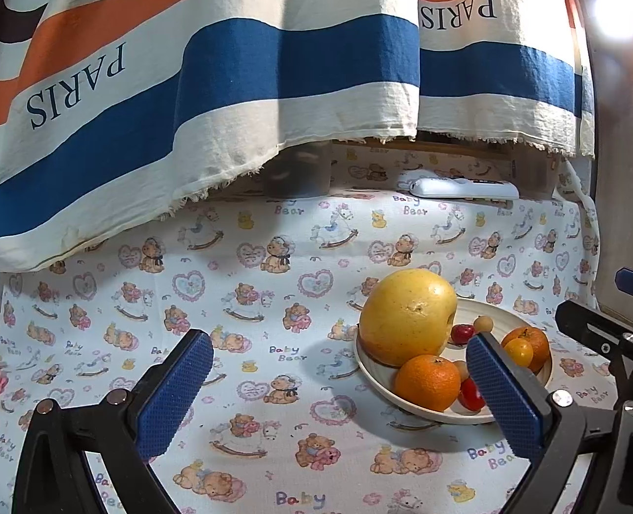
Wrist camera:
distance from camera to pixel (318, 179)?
0.316 meters.
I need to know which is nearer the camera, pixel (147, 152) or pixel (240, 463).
Pixel (240, 463).
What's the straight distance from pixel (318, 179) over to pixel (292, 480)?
0.279 meters.
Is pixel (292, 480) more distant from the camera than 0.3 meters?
No.
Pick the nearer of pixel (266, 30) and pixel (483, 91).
Pixel (266, 30).
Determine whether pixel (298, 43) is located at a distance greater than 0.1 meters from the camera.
Yes.
